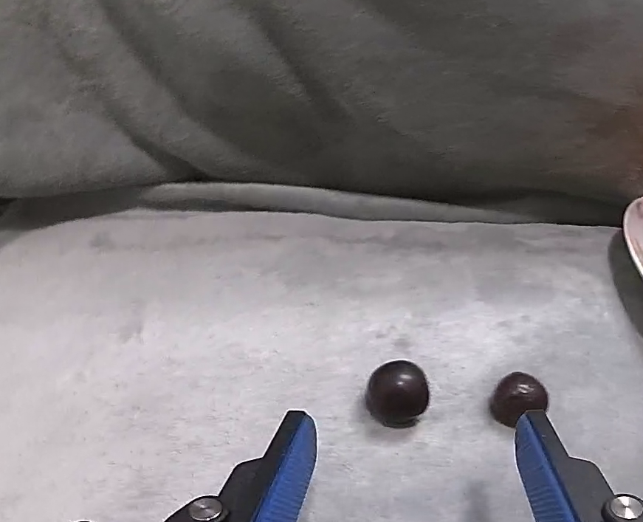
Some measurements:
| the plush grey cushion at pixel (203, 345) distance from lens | 190 mm |
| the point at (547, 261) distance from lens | 242 mm |
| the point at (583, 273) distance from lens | 236 mm |
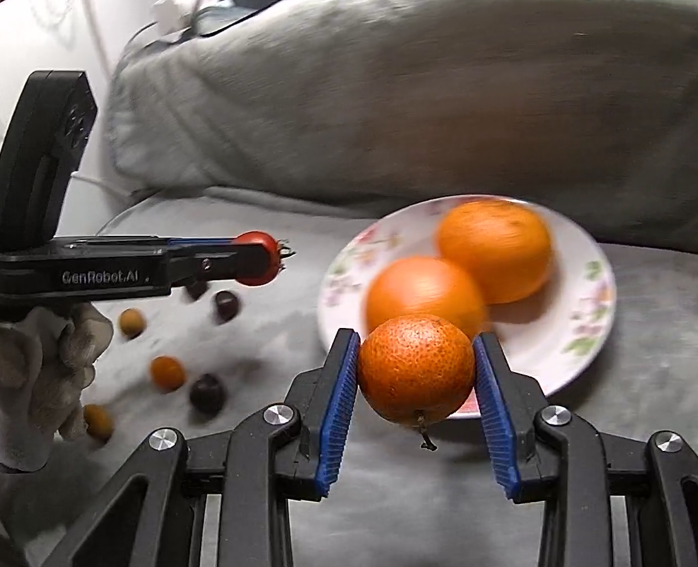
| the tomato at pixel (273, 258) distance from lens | 211 mm |
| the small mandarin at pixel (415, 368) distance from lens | 101 mm |
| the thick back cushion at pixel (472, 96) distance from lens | 221 mm |
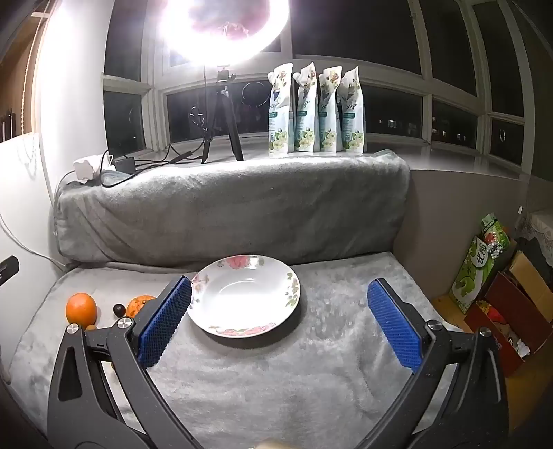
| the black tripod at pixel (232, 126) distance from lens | 389 mm |
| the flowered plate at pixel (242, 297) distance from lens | 325 mm |
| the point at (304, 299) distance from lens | 319 mm |
